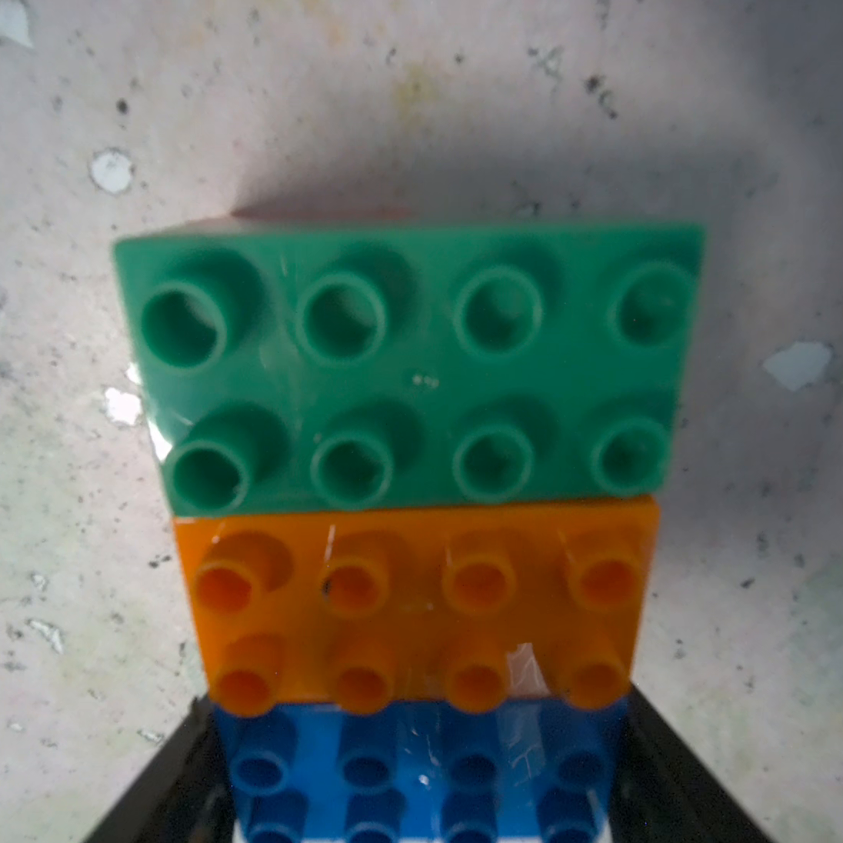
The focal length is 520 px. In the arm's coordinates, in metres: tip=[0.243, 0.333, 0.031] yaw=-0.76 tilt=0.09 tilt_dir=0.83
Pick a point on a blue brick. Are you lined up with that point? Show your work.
Blue brick: pixel (421, 771)
Where the gripper would land: (408, 695)
Gap right in the picture ≈ 0.002 m
Gap up in the picture ≈ -0.001 m
Picture right, in the arm's axes = (cos(yaw), sin(yaw)) = (cos(-0.76), sin(-0.76)) = (0.725, -0.689)
Picture up, in the arm's axes = (-sin(yaw), cos(yaw)) = (0.689, 0.725)
Move = gap right × picture right + gap up × picture up = 0.002 × (0.725, -0.689) + (-0.001) × (0.689, 0.725) = (0.001, -0.002) m
Goal = tip + move = (0.243, 0.333) + (0.001, -0.002) = (0.244, 0.331) m
Length of the move = √(0.001² + (-0.002)²) = 0.002 m
Lined up (within 0.02 m)? 0.002 < 0.02, so yes
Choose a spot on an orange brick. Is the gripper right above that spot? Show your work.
Orange brick: pixel (415, 604)
Where the gripper would land: (408, 695)
Gap right in the picture ≈ 0.001 m
Gap up in the picture ≈ 0.031 m
Picture right, in the arm's axes = (cos(yaw), sin(yaw)) = (cos(-0.76), sin(-0.76)) = (0.725, -0.689)
Picture up, in the arm's axes = (-sin(yaw), cos(yaw)) = (0.689, 0.725)
Move = gap right × picture right + gap up × picture up = 0.001 × (0.725, -0.689) + 0.031 × (0.689, 0.725) = (0.022, 0.022) m
Goal = tip + move = (0.243, 0.333) + (0.022, 0.022) = (0.265, 0.355) m
Length of the move = √(0.022² + 0.022²) = 0.031 m
Lined up (within 0.02 m)? 0.031 ≥ 0.02, so no
